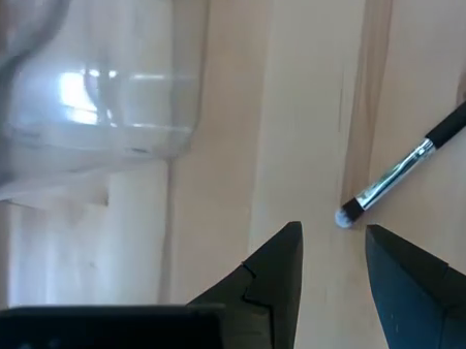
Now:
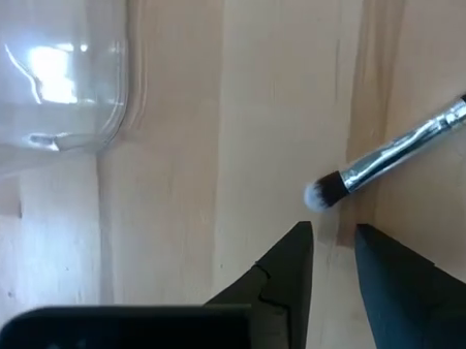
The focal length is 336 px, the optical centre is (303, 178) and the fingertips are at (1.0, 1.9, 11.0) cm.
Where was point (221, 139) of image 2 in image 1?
[259, 157]
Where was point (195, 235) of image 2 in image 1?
[236, 229]
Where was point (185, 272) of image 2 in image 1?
[226, 261]
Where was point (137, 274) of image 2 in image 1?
[191, 259]
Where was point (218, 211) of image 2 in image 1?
[253, 212]
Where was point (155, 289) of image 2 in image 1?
[203, 270]
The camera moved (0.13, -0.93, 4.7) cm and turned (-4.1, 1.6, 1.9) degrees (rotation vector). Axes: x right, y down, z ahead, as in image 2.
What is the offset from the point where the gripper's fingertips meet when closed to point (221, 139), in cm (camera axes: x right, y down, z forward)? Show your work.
Match in image 1: (259, 157)
Lens distortion: small
Without the rotation = (259, 157) rotated by (4.1, -1.6, -1.9) degrees = (248, 134)
Shift in x = 248 - 221 = 27 px
Pixels from centre = 248 - 303 = -55 px
Depth = (focal length · move right - pixels from centre · move ahead) / shift = (336 · 0.13 - (-55) · 4.7) / 27 = (43.68 - (-258.5)) / 27 = 302.18 / 27 = 11.2 cm
Right of the camera = (x - centre x) · depth / focal length = (221 - 303) · 11.2 / 336 = -2.7 cm
Down from the camera = (y - centre y) · depth / focal length = (139 - 178) · 11.2 / 336 = -1.3 cm
Offset = (right, down, depth) - fingertips = (-2.7, -1.3, 11.2) - (1.0, 1.9, 11.0) = (-3.7, -3.2, 0.2) cm
Is that point where the fingertips would close? no
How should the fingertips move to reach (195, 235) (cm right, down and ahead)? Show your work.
Match in image 1: (236, 229)
Lens distortion: small
Without the rotation = (236, 229) rotated by (4.1, -1.6, -1.9) degrees = (228, 207)
Shift in x = 228 - 195 = 33 px
Pixels from centre = 228 - 303 = -75 px
Depth = (focal length · move right - pixels from centre · move ahead) / shift = (336 · 0.13 - (-75) · 4.7) / 33 = (43.68 - (-352.5)) / 33 = 396.18 / 33 = 12.0 cm
Right of the camera = (x - centre x) · depth / focal length = (195 - 303) · 12.0 / 336 = -3.9 cm
Down from the camera = (y - centre y) · depth / focal length = (235 - 178) · 12.0 / 336 = 2.0 cm
Offset = (right, down, depth) - fingertips = (-3.9, 2.0, 12.0) - (1.0, 1.9, 11.0) = (-4.9, 0.1, 1.0) cm
Is that point where the fingertips would close? maybe
